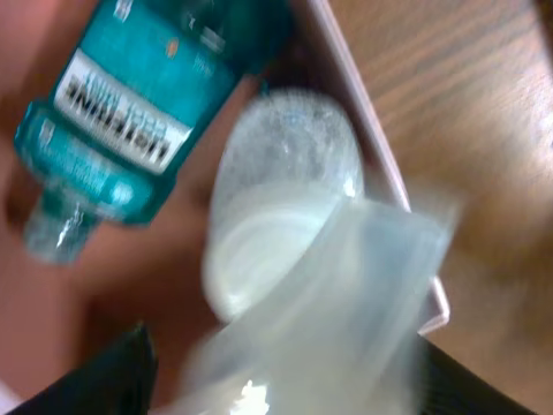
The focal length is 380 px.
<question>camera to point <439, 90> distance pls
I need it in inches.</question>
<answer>8.1in</answer>
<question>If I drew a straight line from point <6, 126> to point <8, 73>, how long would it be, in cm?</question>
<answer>2.9cm</answer>
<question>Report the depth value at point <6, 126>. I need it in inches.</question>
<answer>8.2in</answer>
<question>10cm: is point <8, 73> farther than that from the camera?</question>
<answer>yep</answer>
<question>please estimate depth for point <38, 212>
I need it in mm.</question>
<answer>193mm</answer>
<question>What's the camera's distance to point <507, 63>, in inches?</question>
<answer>7.9in</answer>
